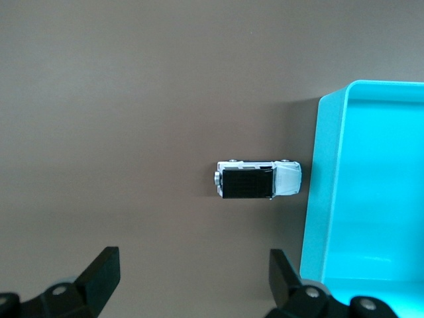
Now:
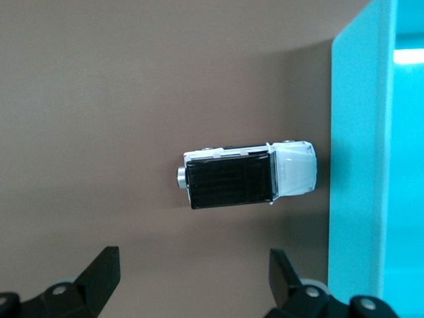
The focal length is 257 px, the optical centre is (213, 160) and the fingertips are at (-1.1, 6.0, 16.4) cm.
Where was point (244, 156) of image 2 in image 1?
[257, 169]
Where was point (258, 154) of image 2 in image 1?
[266, 169]
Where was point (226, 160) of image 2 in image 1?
[247, 171]
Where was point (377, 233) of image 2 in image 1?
[328, 225]
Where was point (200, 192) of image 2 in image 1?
[229, 188]
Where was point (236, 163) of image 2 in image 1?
[252, 173]
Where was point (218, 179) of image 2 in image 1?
[240, 182]
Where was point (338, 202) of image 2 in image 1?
[312, 201]
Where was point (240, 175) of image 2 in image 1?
[254, 181]
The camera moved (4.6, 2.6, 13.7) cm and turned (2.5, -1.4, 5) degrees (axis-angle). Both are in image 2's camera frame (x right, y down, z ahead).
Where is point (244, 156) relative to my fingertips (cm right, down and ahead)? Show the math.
Same point in image 1: (257, 169)
Lens distortion: small
Without the rotation = (257, 169) rotated by (-2.5, 1.4, -5) degrees = (265, 176)
Shift in x = 265 - 244 = 21 px
Pixels from centre = 265 - 213 = 52 px
Depth = (focal length × move right - pixels from centre × move ahead) / shift = (257 × 4.6 - 52 × 13.7) / 21 = (1182.2 - 712.4) / 21 = 469.8 / 21 = 22.4 cm
Right of the camera = (x - centre x) × depth / focal length = (244 - 213) × 22.4 / 257 = 2.7 cm
Down from the camera = (y - centre y) × depth / focal length = (156 - 160) × 22.4 / 257 = -0.3 cm
From the fingertips = (right, down, depth) - fingertips = (2.7, -0.3, 22.4) - (-1.1, 6.0, 16.4) = (3.8, -6.3, 6.0) cm
Between the fingers? no
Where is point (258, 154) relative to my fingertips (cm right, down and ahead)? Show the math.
Same point in image 1: (266, 169)
Lens distortion: small
Without the rotation = (266, 169) rotated by (-2.5, 1.4, -5) degrees = (274, 175)
Shift in y = 175 - 154 = 21 px
Pixels from centre = 175 - 160 = 15 px
Depth = (focal length × move down - pixels from centre × move ahead) / shift = (257 × 2.6 - 15 × 13.7) / 21 = (668.2 - 205.5) / 21 = 462.7 / 21 = 22.0 cm
Right of the camera = (x - centre x) × depth / focal length = (258 - 213) × 22.0 / 257 = 3.9 cm
Down from the camera = (y - centre y) × depth / focal length = (154 - 160) × 22.0 / 257 = -0.5 cm
From the fingertips = (right, down, depth) - fingertips = (3.9, -0.5, 22.0) - (-1.1, 6.0, 16.4) = (5.0, -6.5, 5.6) cm
Between the fingers? no
